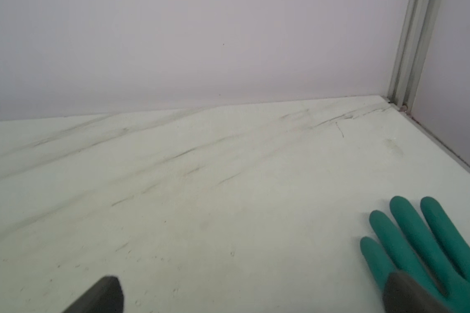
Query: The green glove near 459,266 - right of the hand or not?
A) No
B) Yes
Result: B)
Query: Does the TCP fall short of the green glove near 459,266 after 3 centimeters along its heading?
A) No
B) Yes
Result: B)
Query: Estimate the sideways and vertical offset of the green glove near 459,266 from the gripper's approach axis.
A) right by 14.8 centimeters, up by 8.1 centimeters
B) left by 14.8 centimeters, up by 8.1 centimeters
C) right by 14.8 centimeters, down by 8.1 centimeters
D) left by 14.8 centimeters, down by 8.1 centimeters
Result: C)
